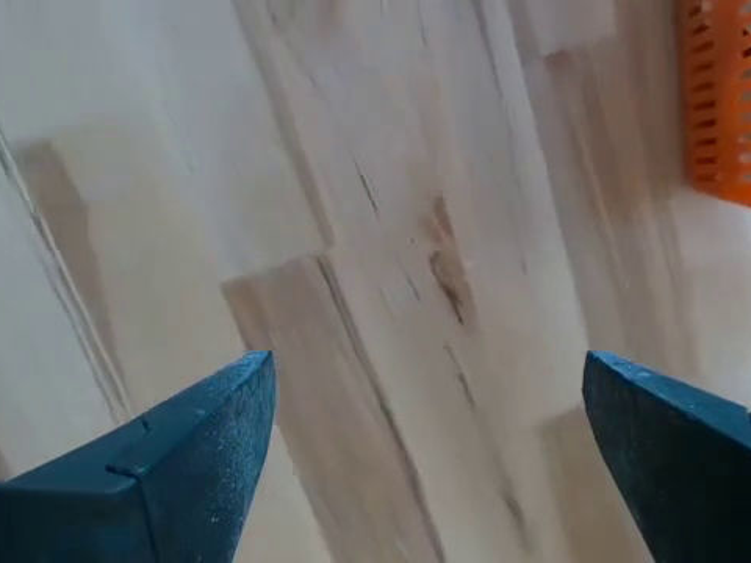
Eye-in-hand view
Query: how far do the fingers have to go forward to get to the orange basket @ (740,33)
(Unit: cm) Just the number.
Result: 9.7
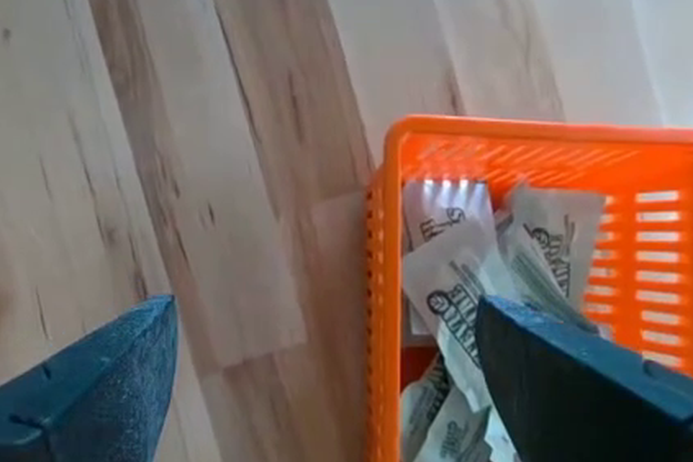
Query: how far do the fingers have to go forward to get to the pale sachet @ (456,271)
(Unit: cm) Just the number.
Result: 7.3
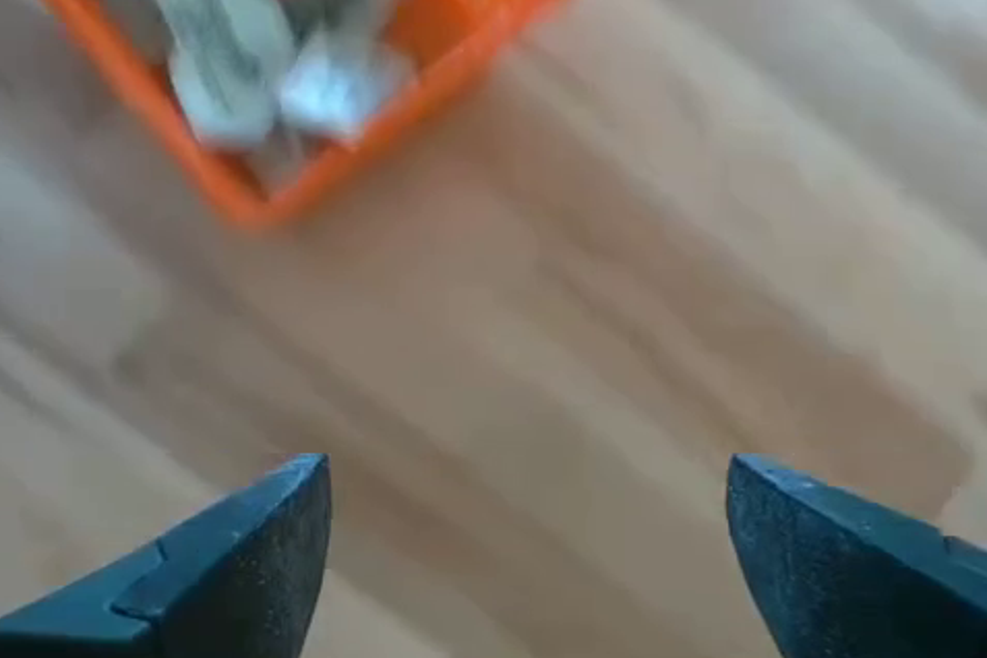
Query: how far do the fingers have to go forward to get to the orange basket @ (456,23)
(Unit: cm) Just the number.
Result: 15.1
